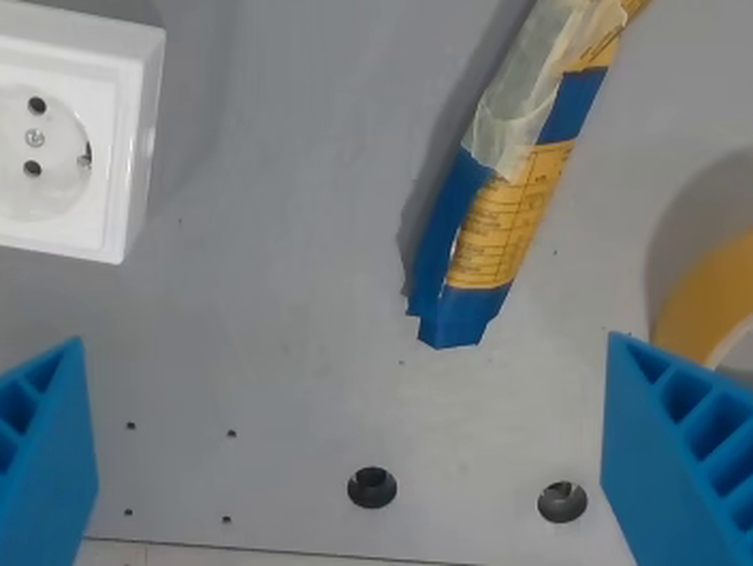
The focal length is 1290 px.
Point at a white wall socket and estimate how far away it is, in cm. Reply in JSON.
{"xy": [35, 127], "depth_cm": 38.0}
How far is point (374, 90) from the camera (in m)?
0.41
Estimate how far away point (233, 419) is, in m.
0.46
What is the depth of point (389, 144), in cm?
41.6
